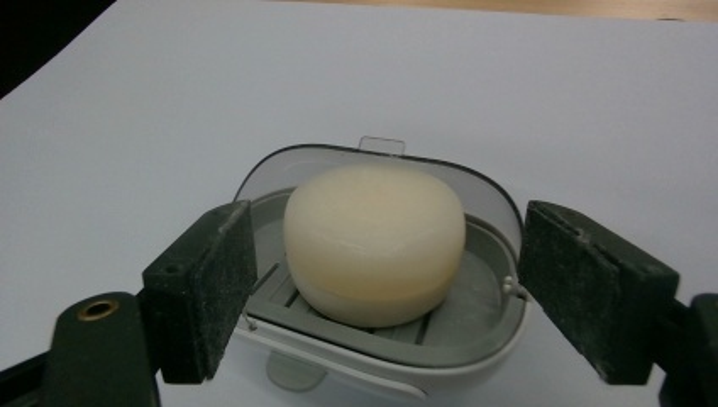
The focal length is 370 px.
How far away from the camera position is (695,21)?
0.773 ft

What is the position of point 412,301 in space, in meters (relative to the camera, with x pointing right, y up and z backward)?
(0.017, -0.030, -0.115)

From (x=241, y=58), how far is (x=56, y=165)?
6.87 inches

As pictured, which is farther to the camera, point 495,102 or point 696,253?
point 495,102

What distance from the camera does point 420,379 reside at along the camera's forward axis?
111mm

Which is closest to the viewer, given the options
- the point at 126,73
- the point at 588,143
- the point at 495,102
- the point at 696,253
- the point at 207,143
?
the point at 696,253

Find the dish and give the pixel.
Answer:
(474, 211)

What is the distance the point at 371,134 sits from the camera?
0.778ft

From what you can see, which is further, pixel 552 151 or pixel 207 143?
pixel 207 143

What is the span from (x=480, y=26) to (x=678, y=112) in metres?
0.140

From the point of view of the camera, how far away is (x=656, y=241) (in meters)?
0.165

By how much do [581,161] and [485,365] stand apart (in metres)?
0.136

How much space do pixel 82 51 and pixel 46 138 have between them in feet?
0.439

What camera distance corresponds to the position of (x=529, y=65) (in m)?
0.241

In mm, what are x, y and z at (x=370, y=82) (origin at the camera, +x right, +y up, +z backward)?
(9, 89, -267)

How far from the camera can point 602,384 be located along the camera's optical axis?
14.0 cm

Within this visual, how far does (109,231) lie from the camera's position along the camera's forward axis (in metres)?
0.243

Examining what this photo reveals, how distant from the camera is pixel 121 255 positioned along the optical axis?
0.230 metres
